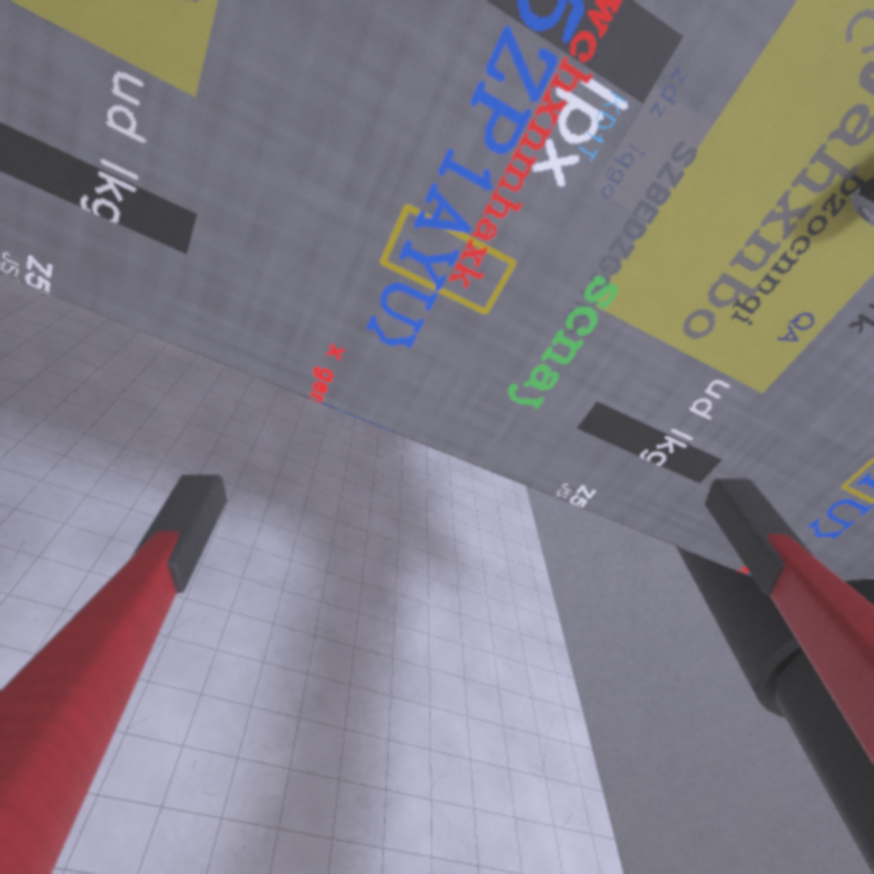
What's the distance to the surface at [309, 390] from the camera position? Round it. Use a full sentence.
Measured from the camera, the surface at [309, 390] is 20 cm away.

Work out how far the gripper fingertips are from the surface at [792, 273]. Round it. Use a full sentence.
The distance separating the surface at [792, 273] from the fingertips is 14 cm.

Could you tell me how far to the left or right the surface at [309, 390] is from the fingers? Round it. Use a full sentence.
The TCP must translate sideways to align with the surface at [309, 390], by 5 cm to the left.

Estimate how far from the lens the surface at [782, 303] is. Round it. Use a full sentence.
Looking through the camera, the surface at [782, 303] is about 19 cm away.

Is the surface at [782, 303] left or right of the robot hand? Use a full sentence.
In this image, the surface at [782, 303] sits on the gripper's right.

